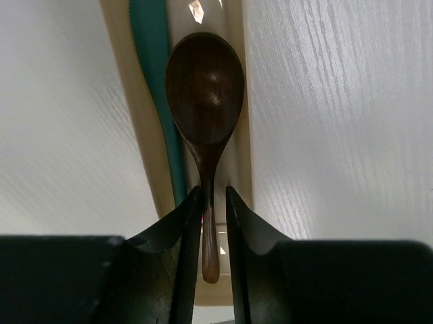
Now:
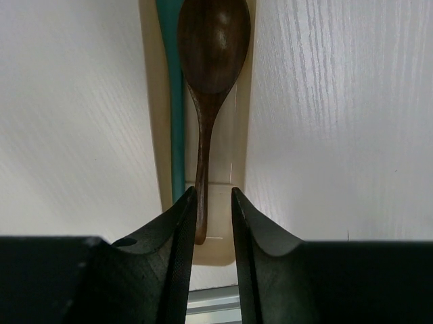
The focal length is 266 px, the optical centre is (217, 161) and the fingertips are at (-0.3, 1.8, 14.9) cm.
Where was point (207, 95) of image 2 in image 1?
[205, 145]
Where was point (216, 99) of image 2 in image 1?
[215, 149]
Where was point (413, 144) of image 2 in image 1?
out of view
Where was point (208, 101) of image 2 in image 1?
[207, 152]
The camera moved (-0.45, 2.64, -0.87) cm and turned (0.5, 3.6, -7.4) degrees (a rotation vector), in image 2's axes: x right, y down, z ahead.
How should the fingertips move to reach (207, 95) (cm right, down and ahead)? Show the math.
Match in image 1: (205, 145)
Lens distortion: small
Corrected for the turn = (205, 145) rotated by (-0.5, -3.6, 7.4) degrees = (190, 145)
Shift in y = 145 - 95 = 50 px
Pixels from centre = 145 - 161 = -16 px
Depth = (focal length * move down - pixels from centre * move ahead) / shift = (266 * 2.64 - (-16) * (-0.87)) / 50 = (702.24 - 13.92) / 50 = 688.32 / 50 = 13.8 cm
Right of the camera = (x - centre x) * depth / focal length = (207 - 217) * 13.8 / 266 = -0.5 cm
Down from the camera = (y - centre y) * depth / focal length = (95 - 161) * 13.8 / 266 = -3.4 cm
From the fingertips = (right, down, depth) - fingertips = (-0.5, -3.4, 13.8) - (-0.3, 1.8, 14.9) = (-0.2, -5.2, -1.1) cm
Between the fingers? no
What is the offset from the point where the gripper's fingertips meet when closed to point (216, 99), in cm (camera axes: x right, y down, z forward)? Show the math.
Match in image 1: (215, 149)
Lens distortion: small
Corrected for the turn = (215, 149) rotated by (-0.5, -3.6, 7.4) degrees = (200, 150)
Shift in y = 150 - 99 = 51 px
Pixels from centre = 150 - 161 = -11 px
Depth = (focal length * move down - pixels from centre * move ahead) / shift = (266 * 2.64 - (-11) * (-0.87)) / 51 = (702.24 - 9.57) / 51 = 692.67 / 51 = 13.6 cm
Right of the camera = (x - centre x) * depth / focal length = (216 - 217) * 13.6 / 266 = -0.1 cm
Down from the camera = (y - centre y) * depth / focal length = (99 - 161) * 13.6 / 266 = -3.2 cm
From the fingertips = (right, down, depth) - fingertips = (-0.1, -3.2, 13.6) - (-0.3, 1.8, 14.9) = (0.2, -5.0, -1.3) cm
Between the fingers? no
